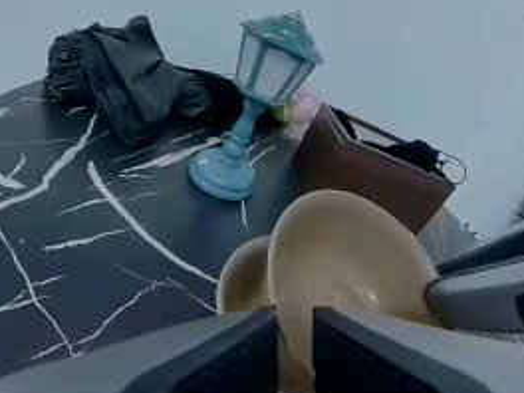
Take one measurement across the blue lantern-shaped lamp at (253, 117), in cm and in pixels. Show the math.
Actual size ≈ 18.9 cm
Edges: (224, 197), (293, 13)
Size in pixels = √((293 − 224)² + (197 − 13)²) = 197 px
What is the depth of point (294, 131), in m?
0.532
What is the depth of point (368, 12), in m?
0.617
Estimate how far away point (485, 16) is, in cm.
69.1
